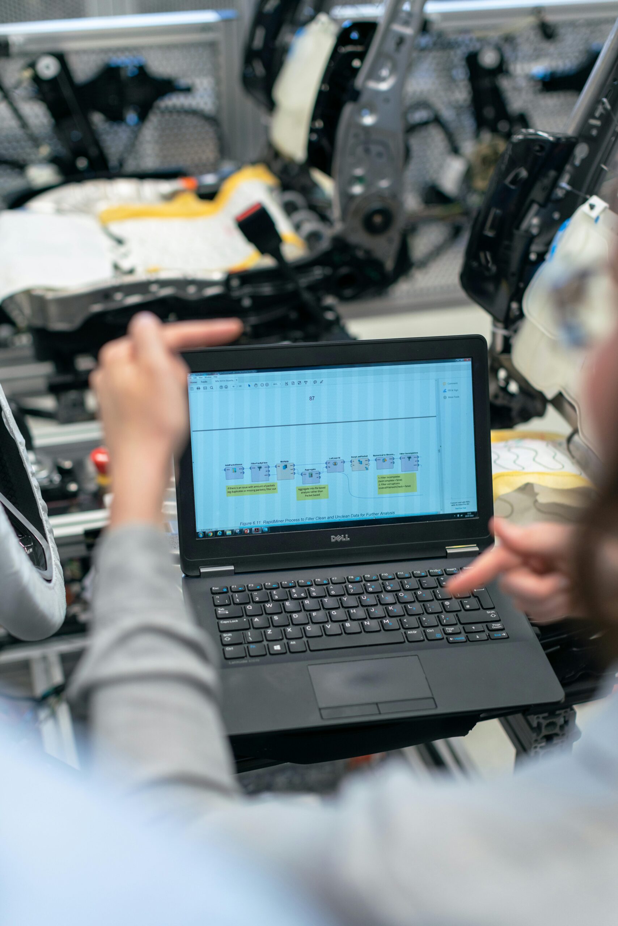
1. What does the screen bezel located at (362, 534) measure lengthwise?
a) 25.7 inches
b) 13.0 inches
b) 13.0 inches
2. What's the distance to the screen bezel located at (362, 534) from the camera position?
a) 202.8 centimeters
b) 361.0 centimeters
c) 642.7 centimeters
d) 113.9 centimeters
d) 113.9 centimeters
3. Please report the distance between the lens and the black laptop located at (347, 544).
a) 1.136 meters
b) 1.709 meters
a) 1.136 meters
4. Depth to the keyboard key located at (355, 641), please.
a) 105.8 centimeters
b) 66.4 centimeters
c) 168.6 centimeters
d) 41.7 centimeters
a) 105.8 centimeters
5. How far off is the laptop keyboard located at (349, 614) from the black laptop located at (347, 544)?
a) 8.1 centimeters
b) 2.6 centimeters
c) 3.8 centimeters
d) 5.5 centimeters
a) 8.1 centimeters
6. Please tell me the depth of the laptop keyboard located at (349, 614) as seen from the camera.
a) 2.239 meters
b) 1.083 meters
b) 1.083 meters
